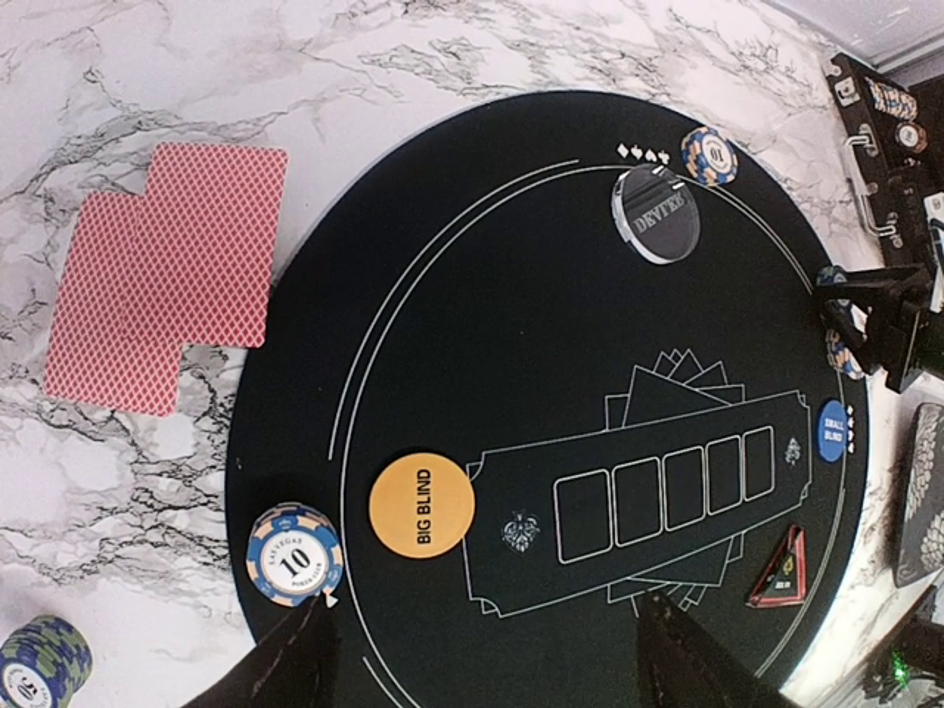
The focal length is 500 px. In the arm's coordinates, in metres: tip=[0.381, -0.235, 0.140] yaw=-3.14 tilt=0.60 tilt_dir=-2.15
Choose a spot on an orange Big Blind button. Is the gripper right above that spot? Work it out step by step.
Orange Big Blind button: at (421, 497)
Spot straight below the gripper: (386, 502)
Offset right in the image ≈ 0.016 m
Offset up in the image ≈ 0.002 m
Image right, in the arm's axes = (cos(yaw), sin(yaw)) = (cos(-3.14), sin(-3.14)) = (-1.000, -0.002)
Image up, in the arm's axes = (-sin(yaw), cos(yaw)) = (0.002, -1.000)
Move = offset right × image right + offset up × image up = 0.016 × (-1.000, -0.002) + 0.002 × (0.002, -1.000) = (-0.016, -0.002) m
Target = tip + move = (0.381, -0.235) + (-0.016, -0.002) = (0.365, -0.237) m
Distance to move = √((-0.016)² + (-0.002)²) = 0.016 m
Lined up (within 0.02 m)? 0.016 < 0.02, so yes
